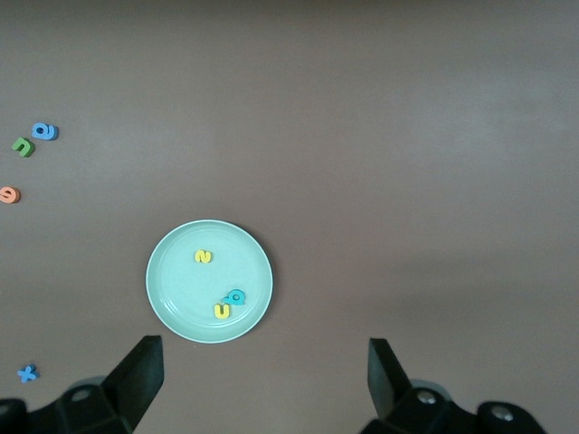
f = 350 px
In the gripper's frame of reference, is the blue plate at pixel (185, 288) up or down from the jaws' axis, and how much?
Down: 10.2 centimetres.
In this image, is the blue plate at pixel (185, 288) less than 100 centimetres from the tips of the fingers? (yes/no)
Yes.
